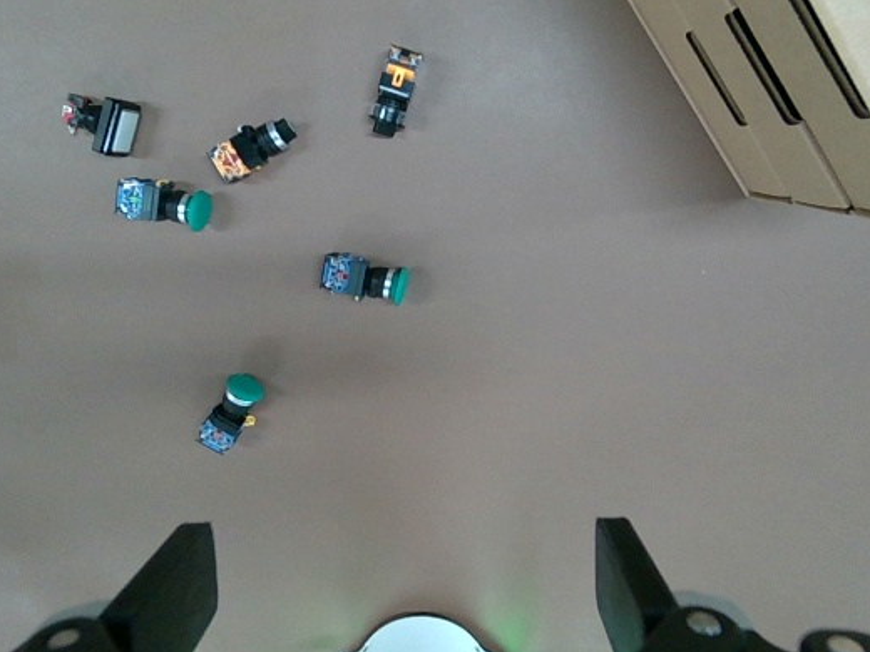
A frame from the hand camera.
Before approaching the cardboard box near x=807, y=17, the arm must first move 8.3 in right and 7.5 in up.
Counting only the direction the gripper points, the cardboard box near x=807, y=17 is ahead of the jaw tips by 8.4 in.
